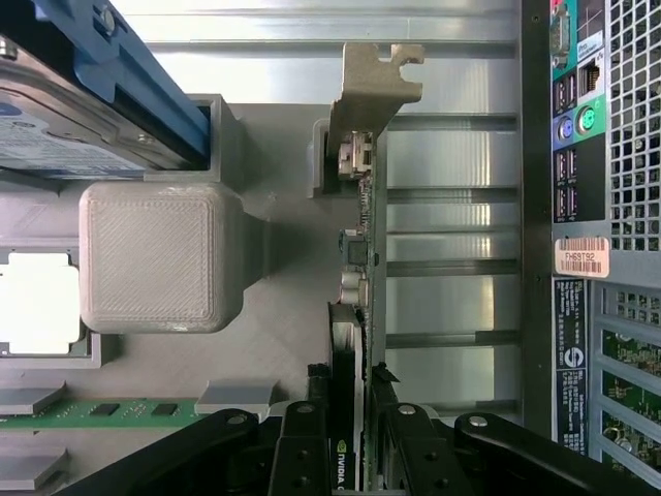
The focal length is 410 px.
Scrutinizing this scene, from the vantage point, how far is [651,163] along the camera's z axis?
148 millimetres

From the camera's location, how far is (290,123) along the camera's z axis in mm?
215

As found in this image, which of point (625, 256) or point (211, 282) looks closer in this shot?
point (211, 282)

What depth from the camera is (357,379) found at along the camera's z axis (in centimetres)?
13.6

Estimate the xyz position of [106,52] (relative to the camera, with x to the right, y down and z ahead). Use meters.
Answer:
(-0.050, -0.045, 0.090)

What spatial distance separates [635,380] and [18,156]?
27.3cm

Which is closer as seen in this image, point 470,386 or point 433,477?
point 433,477

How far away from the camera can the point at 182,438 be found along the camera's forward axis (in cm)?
9.0

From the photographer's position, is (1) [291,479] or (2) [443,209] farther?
(2) [443,209]

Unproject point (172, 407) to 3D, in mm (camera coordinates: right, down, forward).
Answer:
(-79, 78, 203)

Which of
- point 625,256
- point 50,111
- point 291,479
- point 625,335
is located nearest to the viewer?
point 291,479

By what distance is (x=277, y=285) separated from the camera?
21.7 cm

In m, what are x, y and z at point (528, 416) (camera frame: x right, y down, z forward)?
(0.105, 0.087, 0.214)

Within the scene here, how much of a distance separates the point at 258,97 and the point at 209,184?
157mm

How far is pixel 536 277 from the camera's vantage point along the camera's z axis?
0.691 ft

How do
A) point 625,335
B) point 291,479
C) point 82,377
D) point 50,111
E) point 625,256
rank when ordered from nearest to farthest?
point 291,479 < point 50,111 < point 625,256 < point 625,335 < point 82,377

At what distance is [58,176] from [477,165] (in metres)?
0.214

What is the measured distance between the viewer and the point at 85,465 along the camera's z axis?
0.213 m

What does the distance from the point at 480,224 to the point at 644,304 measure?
82mm

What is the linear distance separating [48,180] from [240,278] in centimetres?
17.0

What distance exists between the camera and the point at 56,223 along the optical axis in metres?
0.208

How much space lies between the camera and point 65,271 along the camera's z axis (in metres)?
0.196

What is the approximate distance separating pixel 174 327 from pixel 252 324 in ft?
0.469
